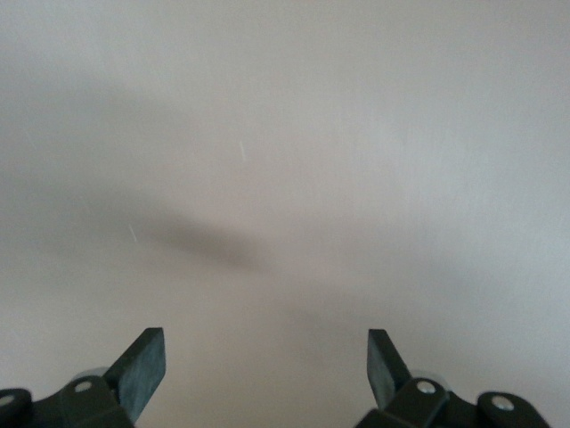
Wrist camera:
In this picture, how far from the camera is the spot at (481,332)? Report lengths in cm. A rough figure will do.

Its depth is about 30 cm.

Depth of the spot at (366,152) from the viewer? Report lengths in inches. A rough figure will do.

Its depth is about 10 in.

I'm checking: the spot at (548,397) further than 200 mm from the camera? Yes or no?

Yes.

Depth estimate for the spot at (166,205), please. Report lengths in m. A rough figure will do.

Depth: 0.24 m.

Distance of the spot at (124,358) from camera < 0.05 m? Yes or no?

No.

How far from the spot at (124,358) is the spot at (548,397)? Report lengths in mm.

They're about 382 mm apart.

